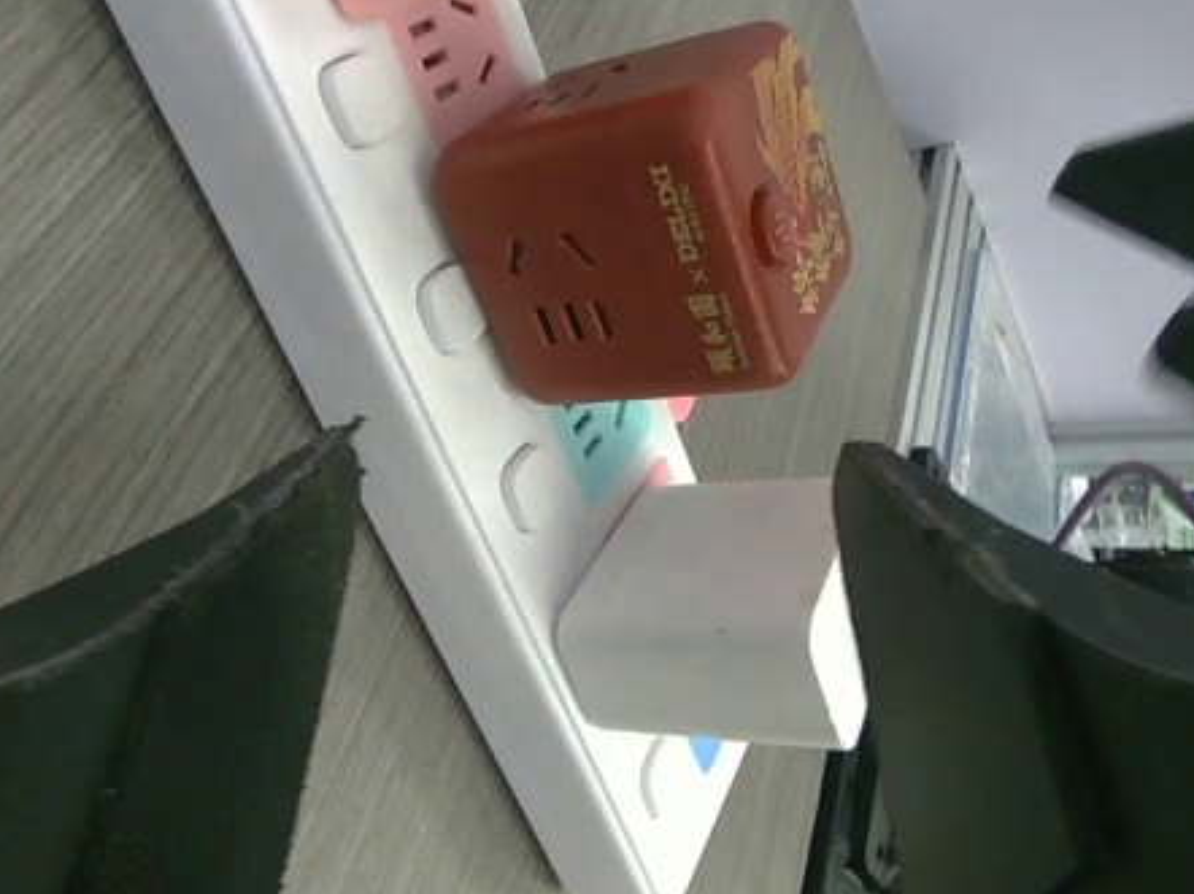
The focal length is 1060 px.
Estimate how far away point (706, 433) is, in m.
0.347
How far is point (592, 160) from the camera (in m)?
0.178
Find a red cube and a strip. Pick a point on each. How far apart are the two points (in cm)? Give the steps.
Red cube: at (638, 220), depth ≈ 18.0 cm
Strip: at (166, 17), depth ≈ 17.4 cm
Difference across the image ≈ 8.5 cm
Depth difference = 18.0 − 17.4 = 0.6 cm
Distance = √(difference across the image² + depth difference²) = √(8.5² + 0.6²) = 8.5 cm
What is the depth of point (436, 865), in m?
0.225
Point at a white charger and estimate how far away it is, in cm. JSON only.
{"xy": [711, 611], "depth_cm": 20.2}
